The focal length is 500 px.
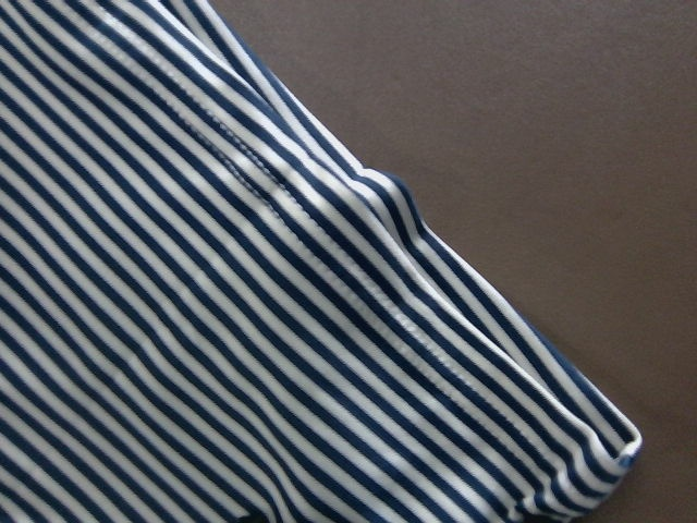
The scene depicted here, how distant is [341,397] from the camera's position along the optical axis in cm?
14.2

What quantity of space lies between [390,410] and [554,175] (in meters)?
0.085

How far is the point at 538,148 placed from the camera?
0.153 m

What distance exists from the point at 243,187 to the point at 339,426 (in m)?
0.074

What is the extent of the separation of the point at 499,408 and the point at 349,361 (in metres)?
0.045

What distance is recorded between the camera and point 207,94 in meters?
0.151

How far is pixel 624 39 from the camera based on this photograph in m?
0.156

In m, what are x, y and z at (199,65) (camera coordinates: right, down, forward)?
(-0.045, -0.058, 0.152)

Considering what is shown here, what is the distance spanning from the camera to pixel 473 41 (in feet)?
0.517

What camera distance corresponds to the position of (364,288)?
146 millimetres

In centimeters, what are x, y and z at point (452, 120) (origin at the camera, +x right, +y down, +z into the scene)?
(3.2, -4.3, 15.5)

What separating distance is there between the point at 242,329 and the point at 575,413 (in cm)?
9.8

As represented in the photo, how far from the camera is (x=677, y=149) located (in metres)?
0.152

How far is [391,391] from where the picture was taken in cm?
14.5

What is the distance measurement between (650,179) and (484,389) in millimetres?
81

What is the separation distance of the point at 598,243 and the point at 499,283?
1.26 inches

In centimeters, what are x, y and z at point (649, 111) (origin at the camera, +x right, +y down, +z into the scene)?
(9.2, -4.5, 15.4)

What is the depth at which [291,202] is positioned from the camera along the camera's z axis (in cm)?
14.5
